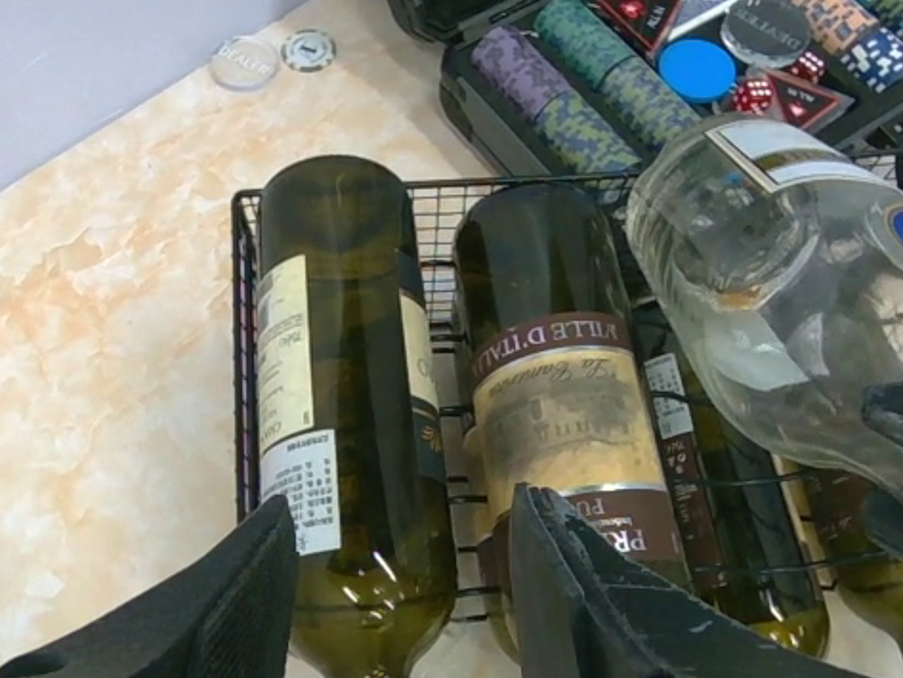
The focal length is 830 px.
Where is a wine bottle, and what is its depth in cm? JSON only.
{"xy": [558, 400], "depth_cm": 31.4}
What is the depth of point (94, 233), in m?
0.554
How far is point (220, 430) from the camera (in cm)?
50.1
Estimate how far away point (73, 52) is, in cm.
53.4
